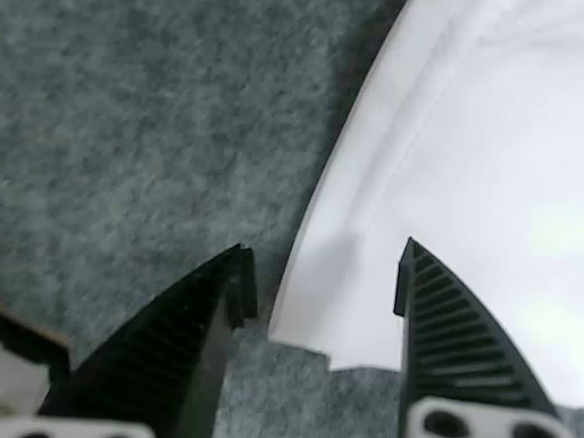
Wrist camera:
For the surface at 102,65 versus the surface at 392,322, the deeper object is the surface at 392,322.
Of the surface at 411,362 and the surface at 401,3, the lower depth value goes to the surface at 411,362.
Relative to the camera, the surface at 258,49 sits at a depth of 122 mm.
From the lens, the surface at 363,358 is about 168 mm away.
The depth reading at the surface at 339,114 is 131 mm.
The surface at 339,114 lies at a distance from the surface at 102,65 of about 59 mm.
